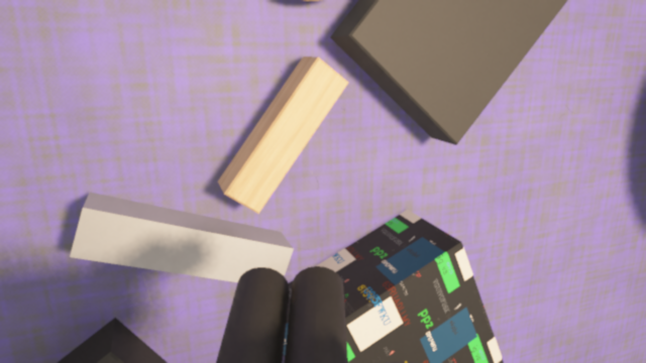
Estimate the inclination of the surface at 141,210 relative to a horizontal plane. approx. 90°
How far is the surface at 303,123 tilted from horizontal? approx. 0°
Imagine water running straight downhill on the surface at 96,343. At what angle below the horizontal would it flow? approx. 90°
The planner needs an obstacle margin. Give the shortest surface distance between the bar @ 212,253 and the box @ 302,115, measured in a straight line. approx. 1.1 cm
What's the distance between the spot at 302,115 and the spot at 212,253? approx. 6.5 cm
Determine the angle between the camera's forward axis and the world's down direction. approx. 26°
